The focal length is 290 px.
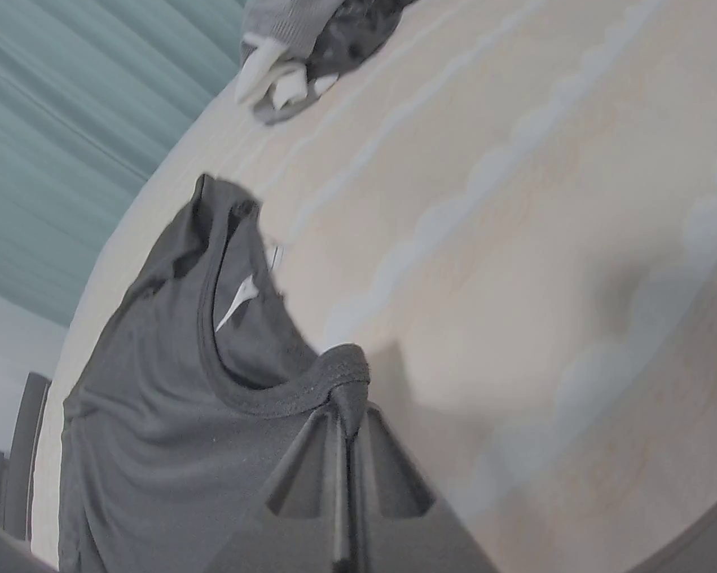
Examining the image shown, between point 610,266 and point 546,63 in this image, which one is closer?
point 610,266

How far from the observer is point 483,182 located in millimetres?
107

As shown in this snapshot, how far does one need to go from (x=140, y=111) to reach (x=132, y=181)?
410mm

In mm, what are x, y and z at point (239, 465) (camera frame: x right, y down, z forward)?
(-53, 84, 119)

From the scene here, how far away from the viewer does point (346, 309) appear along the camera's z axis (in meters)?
0.122

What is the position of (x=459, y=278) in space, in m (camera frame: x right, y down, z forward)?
(0.035, -0.003, 0.099)

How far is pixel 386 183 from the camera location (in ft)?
0.455

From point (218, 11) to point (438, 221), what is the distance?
1560 mm

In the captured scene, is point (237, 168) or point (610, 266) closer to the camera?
point (610, 266)

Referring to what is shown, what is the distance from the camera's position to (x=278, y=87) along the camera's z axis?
237 mm

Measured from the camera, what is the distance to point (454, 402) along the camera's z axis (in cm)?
8.4

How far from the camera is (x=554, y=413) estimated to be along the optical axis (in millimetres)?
68

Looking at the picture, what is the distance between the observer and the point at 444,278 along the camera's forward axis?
102 mm

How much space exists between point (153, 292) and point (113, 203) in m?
1.682

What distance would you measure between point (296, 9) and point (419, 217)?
0.721ft

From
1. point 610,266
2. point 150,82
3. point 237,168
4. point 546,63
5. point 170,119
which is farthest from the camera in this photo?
point 170,119

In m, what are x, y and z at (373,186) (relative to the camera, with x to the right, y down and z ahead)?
(0.008, -0.051, 0.143)

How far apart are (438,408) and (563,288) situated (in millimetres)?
52

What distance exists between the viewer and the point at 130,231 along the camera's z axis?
2.130 ft

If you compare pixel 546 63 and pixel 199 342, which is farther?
pixel 199 342

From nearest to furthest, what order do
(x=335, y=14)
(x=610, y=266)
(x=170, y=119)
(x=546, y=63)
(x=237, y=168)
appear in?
(x=610, y=266) → (x=546, y=63) → (x=335, y=14) → (x=237, y=168) → (x=170, y=119)

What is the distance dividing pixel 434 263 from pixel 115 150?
1.803 metres

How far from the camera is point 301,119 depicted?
23.8 centimetres
